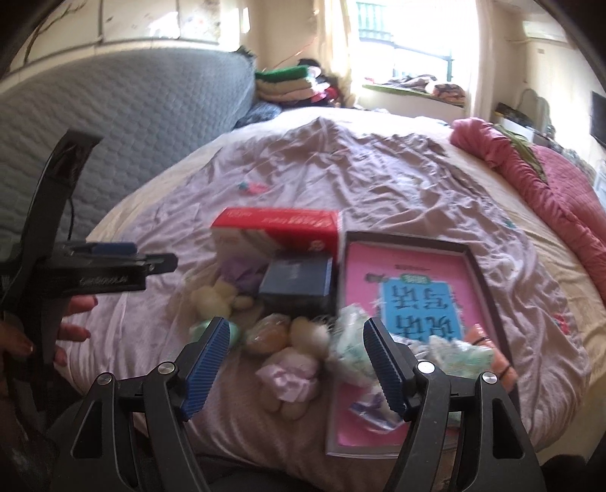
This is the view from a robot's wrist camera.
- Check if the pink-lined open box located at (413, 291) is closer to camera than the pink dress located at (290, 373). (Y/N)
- N.
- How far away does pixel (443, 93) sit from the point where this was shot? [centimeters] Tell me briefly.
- Pixel (443, 93) lies at roughly 189.8 cm from the camera.
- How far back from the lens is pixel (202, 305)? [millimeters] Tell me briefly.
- In camera coordinates, pixel (202, 305) has a depth of 271 mm.
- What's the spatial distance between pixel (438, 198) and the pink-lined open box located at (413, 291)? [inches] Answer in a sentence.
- A string stretched from pixel (438, 198) to the pink-lined open box located at (413, 291) would measure 11.2 in.
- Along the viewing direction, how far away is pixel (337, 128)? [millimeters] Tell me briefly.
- From the lens, pixel (337, 128) is about 730 mm away.
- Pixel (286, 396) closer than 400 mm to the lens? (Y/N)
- Y.
